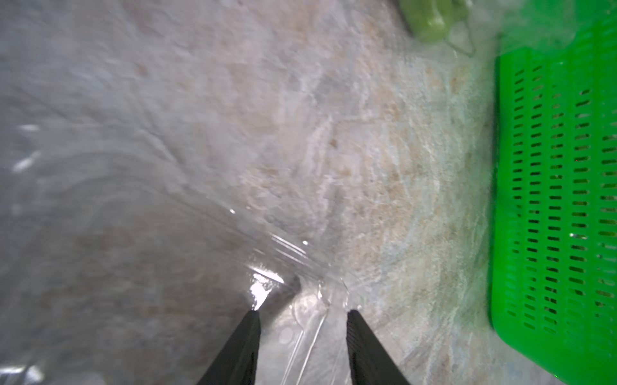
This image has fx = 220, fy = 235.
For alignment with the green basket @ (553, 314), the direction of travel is right.
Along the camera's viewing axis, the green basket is 16 centimeters out.
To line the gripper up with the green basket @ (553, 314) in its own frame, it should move 19 centimeters to the right and 6 centimeters down.
